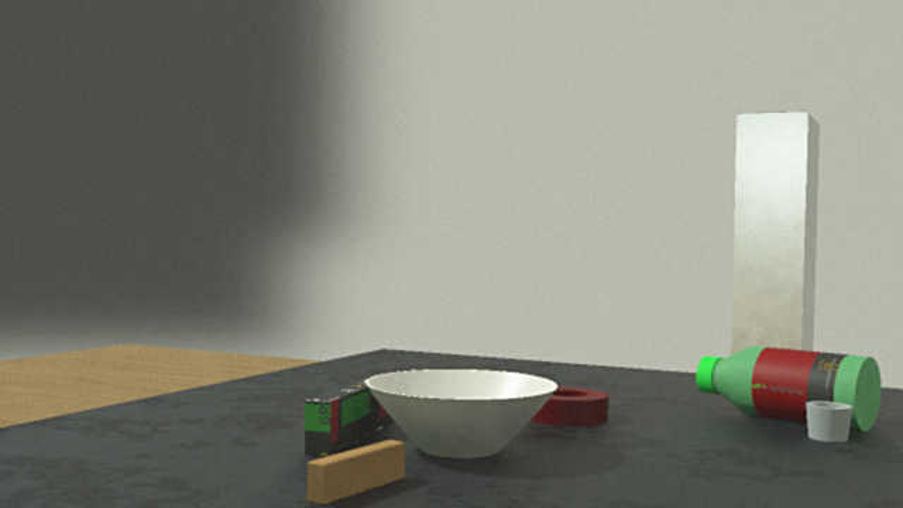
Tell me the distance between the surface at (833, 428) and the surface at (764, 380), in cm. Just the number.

7.6

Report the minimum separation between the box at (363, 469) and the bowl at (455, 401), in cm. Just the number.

3.1

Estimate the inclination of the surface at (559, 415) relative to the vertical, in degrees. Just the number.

0

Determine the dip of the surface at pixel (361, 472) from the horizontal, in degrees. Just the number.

90

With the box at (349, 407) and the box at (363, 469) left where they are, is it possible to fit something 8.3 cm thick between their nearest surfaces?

nope

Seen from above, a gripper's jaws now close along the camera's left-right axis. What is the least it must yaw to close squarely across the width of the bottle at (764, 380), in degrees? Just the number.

48

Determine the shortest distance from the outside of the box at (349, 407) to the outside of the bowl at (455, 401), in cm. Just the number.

1.0

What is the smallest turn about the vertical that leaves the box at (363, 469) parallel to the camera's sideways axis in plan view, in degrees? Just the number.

56

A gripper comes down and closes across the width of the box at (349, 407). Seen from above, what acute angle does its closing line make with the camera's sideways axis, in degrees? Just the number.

16

